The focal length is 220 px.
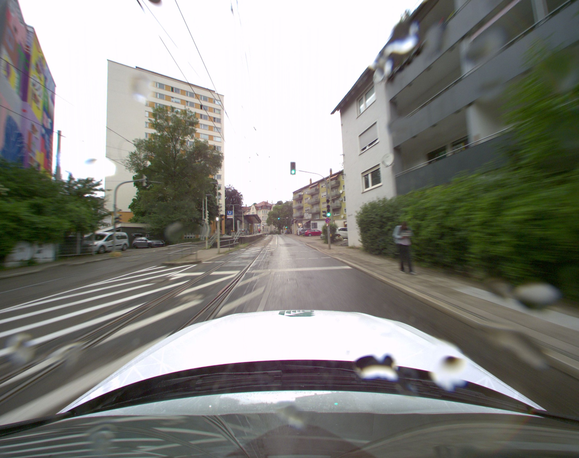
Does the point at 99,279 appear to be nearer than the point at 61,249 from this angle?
Yes

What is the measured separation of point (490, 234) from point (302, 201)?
206 feet

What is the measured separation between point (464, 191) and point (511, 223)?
1.32m

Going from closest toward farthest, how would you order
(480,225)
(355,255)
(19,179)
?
(480,225) → (355,255) → (19,179)

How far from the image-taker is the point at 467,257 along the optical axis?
5865mm

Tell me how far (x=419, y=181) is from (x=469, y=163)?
223 centimetres

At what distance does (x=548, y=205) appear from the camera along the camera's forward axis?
12.6 ft

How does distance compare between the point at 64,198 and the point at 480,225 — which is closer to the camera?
the point at 480,225

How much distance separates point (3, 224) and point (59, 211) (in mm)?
4017

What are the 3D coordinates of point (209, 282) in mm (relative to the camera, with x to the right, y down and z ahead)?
(-2558, 1638, 6599)

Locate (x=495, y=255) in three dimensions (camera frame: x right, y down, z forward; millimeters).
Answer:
(4817, 664, 5180)

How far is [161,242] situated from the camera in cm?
2734

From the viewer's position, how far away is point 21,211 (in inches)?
423

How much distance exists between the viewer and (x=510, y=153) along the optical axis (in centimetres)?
652

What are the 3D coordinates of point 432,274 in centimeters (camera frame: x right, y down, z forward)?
(398, 133, 619)

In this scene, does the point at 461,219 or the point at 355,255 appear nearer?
the point at 461,219

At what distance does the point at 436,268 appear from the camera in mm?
6936

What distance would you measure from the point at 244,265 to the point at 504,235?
847 cm

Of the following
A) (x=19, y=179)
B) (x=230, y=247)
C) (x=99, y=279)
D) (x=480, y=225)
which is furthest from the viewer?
(x=230, y=247)

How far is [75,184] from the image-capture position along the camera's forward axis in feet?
57.3

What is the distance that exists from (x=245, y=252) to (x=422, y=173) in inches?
463

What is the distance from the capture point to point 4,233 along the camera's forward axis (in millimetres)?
10551

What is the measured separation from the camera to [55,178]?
55.2 ft
